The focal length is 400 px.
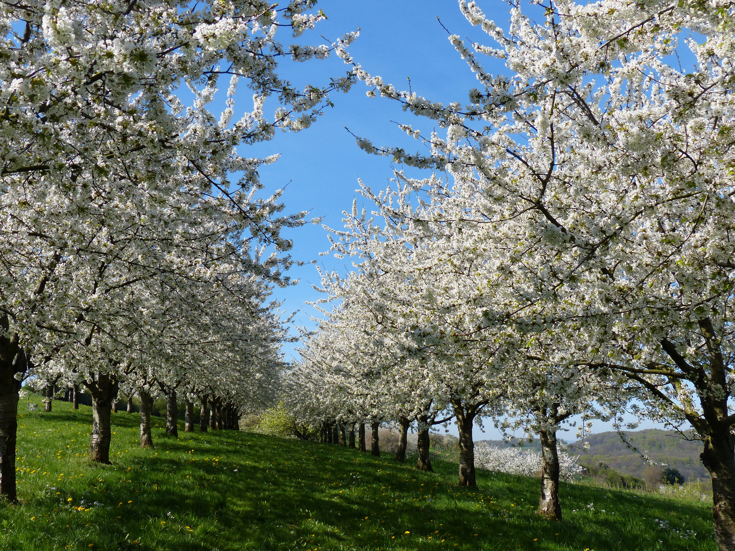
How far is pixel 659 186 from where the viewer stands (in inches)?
255

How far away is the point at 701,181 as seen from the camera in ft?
14.6

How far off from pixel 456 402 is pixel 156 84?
468 inches

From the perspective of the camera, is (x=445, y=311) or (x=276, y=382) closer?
(x=445, y=311)

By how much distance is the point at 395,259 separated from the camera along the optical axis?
11742 millimetres

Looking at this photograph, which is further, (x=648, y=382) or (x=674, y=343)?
(x=648, y=382)

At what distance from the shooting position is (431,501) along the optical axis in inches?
421

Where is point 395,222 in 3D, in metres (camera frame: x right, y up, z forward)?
(0.51, 0.97, 7.24)

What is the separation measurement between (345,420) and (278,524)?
21.1m

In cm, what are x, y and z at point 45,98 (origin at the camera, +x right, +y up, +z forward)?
(-265, 146, 327)

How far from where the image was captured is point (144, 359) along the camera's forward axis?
8828 mm

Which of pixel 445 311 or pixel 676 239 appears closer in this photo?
pixel 676 239

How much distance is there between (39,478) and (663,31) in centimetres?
1399

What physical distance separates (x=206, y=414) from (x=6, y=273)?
23093 mm

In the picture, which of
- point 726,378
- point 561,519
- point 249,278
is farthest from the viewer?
point 249,278

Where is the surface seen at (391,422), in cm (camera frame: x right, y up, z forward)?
(155, -957, 2588)

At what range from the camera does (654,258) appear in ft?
18.5

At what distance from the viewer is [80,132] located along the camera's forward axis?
13.0ft

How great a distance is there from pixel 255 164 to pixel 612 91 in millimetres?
6604

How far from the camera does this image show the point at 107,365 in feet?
25.9

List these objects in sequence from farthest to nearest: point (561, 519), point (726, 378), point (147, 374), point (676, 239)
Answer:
point (147, 374) → point (561, 519) → point (726, 378) → point (676, 239)

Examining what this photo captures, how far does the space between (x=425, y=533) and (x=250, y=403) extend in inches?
1178

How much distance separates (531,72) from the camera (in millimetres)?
4629
